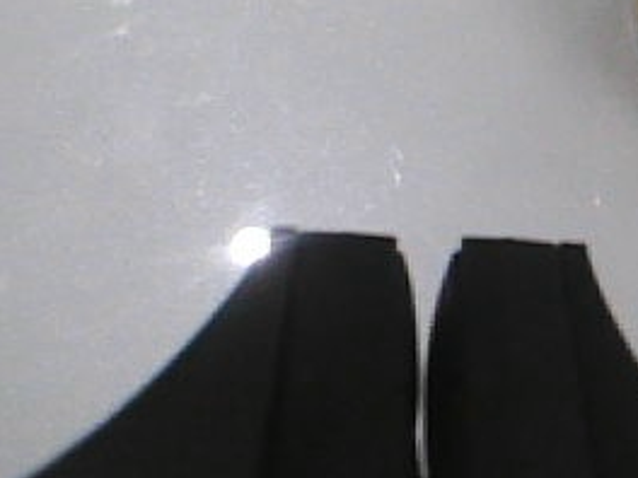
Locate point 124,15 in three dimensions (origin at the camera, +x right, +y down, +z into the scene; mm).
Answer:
(-76, -86, 461)

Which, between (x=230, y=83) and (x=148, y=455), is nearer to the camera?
(x=148, y=455)

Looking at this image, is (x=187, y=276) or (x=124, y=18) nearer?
(x=187, y=276)

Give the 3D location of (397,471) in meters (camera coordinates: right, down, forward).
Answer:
(0.006, 0.016, 0.086)

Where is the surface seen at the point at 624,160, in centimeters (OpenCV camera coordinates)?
(11.0, -2.7, 42.0)

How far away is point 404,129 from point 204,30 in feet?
0.295

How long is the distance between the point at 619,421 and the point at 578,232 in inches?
12.70

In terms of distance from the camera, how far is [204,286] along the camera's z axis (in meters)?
0.397

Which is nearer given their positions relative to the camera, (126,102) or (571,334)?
(571,334)

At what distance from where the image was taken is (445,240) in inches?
15.93

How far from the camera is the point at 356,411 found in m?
0.091

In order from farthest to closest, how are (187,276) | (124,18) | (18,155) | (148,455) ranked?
(124,18), (18,155), (187,276), (148,455)

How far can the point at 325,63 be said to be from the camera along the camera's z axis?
0.446 m

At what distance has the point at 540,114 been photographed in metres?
0.432

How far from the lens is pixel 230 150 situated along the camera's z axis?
16.75 inches

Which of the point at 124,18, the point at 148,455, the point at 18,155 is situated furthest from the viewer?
the point at 124,18

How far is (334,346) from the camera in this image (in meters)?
0.099

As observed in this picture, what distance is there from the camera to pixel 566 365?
96 millimetres

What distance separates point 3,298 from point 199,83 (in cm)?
10.4

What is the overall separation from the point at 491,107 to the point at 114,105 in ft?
0.453

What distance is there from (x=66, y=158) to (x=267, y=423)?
35.1cm

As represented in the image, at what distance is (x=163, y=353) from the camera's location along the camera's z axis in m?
0.385

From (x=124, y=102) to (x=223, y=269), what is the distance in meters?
0.081
